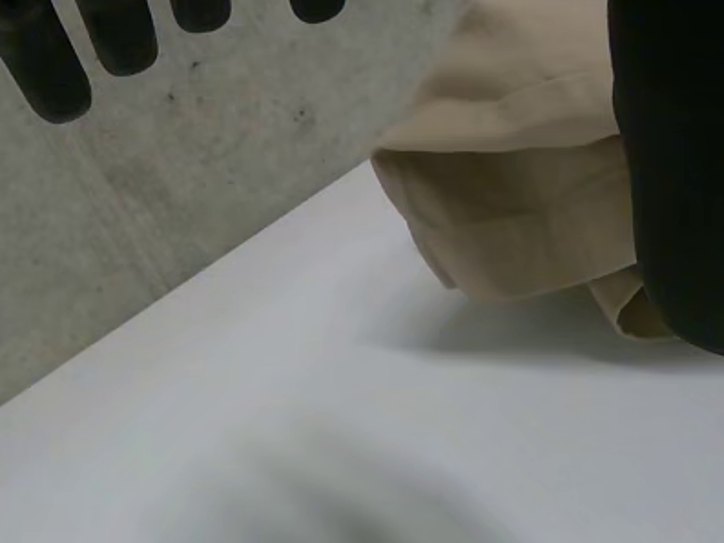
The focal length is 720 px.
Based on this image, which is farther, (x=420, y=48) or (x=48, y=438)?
(x=420, y=48)

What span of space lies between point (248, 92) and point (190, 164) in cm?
9.4

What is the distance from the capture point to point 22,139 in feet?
1.909

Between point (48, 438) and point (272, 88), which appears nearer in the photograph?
point (48, 438)

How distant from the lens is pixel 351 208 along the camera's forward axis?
62.9 centimetres

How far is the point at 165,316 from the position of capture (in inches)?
23.72

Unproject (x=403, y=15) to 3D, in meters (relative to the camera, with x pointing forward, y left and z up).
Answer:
(0.774, -0.045, 0.280)

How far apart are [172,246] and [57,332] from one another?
12.6 cm

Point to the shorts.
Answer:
[515,179]

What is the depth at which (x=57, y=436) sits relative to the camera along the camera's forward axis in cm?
47.7

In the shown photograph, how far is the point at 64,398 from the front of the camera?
0.536m

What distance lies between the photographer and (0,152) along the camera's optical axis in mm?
574

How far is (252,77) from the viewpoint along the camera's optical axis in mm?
687

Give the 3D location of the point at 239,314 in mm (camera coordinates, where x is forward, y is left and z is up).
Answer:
(528, 91, -32)

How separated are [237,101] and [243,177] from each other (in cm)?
7.4

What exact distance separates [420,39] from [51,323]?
1.591 feet

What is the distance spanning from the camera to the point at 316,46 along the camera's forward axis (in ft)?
2.366
